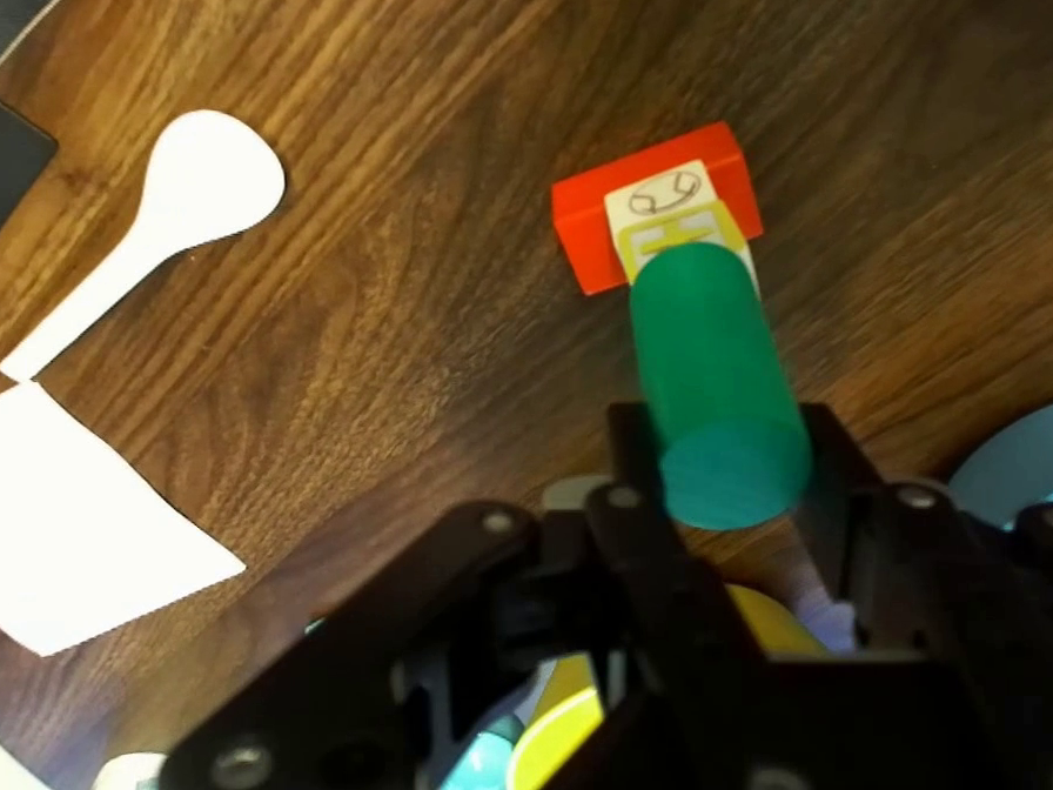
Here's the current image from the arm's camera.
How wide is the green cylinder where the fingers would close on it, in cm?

about 2.6 cm

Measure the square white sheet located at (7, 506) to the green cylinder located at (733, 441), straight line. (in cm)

about 33.6 cm

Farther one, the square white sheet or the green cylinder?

the square white sheet

